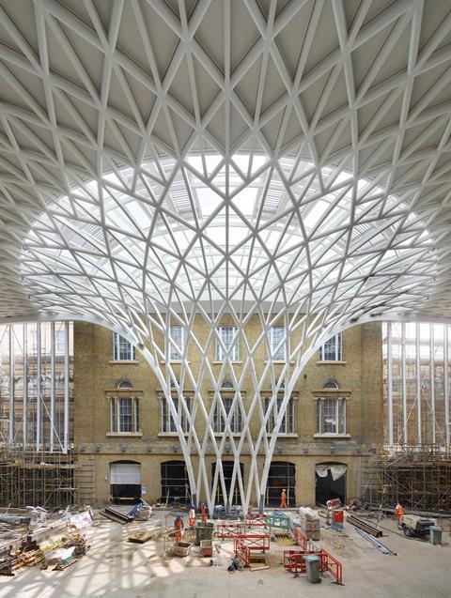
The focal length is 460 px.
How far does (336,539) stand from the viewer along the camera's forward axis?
90.5 feet

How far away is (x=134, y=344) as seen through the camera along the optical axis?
34719 mm

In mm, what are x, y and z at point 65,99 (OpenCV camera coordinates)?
(-5328, -6656, 15391)

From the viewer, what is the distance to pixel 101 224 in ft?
73.5

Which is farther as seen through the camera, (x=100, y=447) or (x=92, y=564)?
(x=100, y=447)

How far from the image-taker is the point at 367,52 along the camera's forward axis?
14.2m

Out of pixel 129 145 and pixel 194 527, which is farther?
pixel 194 527

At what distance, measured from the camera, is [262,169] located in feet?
60.3

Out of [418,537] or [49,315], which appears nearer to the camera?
[418,537]

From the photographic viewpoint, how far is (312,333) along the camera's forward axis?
31.8 metres

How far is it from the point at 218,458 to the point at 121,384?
11.9m

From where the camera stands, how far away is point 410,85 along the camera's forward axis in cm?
1434

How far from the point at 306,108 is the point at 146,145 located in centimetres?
603

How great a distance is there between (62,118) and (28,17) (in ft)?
15.0

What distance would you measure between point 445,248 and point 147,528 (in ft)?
83.8

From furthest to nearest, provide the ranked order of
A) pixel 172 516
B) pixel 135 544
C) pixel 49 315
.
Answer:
pixel 49 315 > pixel 172 516 > pixel 135 544

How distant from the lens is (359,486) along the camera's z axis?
38.1 metres

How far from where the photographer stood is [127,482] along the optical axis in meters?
38.8

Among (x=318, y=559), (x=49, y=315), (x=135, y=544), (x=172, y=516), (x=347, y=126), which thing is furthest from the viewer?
(x=49, y=315)

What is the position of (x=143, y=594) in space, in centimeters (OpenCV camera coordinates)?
(-346, 1245, 1947)

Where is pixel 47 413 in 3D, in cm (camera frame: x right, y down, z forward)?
(-1579, 1016, 4103)

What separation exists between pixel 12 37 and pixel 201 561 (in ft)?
76.6

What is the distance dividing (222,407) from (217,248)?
12.3 m
